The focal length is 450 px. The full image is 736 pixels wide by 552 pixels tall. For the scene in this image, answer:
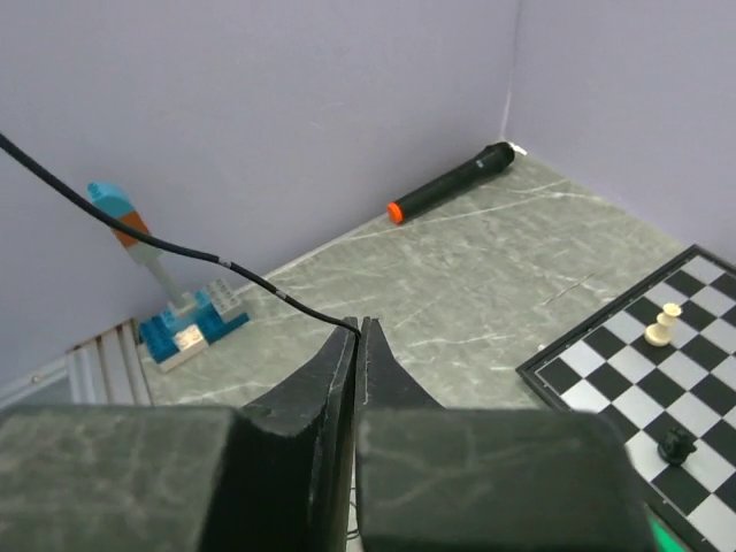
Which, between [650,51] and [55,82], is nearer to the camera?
[55,82]

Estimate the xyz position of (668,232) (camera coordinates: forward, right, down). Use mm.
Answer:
(634, 413, -58)

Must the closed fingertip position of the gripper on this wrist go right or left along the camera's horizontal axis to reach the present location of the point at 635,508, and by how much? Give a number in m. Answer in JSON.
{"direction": "right", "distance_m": 0.023}

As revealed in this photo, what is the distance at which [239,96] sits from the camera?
543 millimetres

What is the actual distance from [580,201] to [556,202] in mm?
36

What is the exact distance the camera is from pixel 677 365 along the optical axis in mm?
482

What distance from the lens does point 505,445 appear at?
1.26 inches

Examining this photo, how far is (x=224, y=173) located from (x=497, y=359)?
41.8 centimetres

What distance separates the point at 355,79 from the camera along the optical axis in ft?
2.02

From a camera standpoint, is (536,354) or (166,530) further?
(536,354)

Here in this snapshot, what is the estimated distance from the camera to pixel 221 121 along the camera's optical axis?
21.57 inches

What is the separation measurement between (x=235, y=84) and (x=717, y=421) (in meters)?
0.63

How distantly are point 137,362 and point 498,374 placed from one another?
0.47 m

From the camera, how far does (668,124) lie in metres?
0.57

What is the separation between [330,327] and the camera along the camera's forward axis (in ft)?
1.98

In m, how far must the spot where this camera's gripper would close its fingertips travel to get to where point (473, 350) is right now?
0.43

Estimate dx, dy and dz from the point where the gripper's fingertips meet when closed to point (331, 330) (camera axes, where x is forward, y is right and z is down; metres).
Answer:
(0.451, -0.054, 0.057)

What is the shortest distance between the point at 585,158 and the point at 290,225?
47.3cm

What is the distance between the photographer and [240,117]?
55.8cm

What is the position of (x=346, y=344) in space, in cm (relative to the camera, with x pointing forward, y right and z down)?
(11.7, -0.8, 1.8)

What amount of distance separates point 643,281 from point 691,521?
276 millimetres

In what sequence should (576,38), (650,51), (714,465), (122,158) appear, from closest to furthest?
(714,465)
(122,158)
(650,51)
(576,38)

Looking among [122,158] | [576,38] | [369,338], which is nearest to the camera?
[369,338]

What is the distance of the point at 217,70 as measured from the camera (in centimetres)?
51.2

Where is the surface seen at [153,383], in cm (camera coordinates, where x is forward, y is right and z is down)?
(58.0, -28.8, 14.1)

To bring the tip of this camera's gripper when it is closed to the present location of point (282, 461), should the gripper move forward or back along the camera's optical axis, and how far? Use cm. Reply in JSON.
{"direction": "back", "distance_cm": 10.3}

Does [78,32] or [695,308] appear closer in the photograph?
[78,32]
